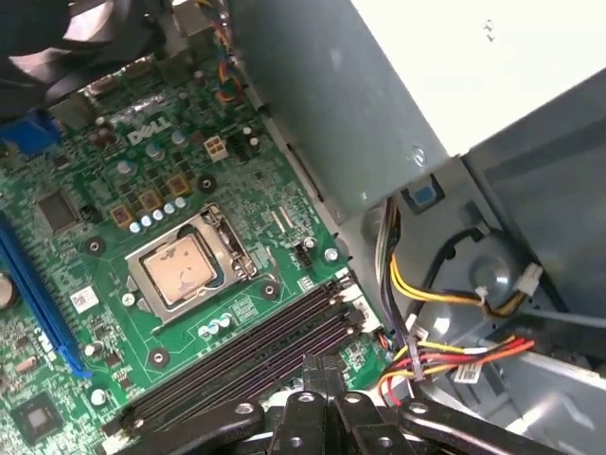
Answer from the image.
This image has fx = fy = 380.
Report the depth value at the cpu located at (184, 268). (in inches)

Approximately 8.5 in.

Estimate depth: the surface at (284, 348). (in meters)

Approximately 0.219 m.

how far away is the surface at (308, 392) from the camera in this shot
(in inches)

It's roughly 4.5 in from the lens.

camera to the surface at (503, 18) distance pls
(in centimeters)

9.9 cm.

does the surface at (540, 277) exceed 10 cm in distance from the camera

Yes.

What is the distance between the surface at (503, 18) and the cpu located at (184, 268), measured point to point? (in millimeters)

Looks like 186 mm.

